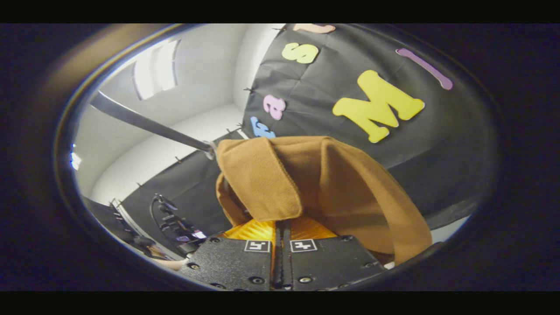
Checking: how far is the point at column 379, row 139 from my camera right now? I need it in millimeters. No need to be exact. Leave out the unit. 432
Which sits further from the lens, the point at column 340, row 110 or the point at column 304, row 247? point at column 340, row 110
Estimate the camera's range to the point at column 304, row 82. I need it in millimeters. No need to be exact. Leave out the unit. 498
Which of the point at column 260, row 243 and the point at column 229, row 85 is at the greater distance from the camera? point at column 229, row 85
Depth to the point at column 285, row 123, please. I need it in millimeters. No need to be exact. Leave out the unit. 833
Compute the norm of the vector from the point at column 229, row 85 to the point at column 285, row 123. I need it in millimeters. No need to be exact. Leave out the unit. 1250
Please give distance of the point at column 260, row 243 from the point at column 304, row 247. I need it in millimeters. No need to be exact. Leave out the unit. 28
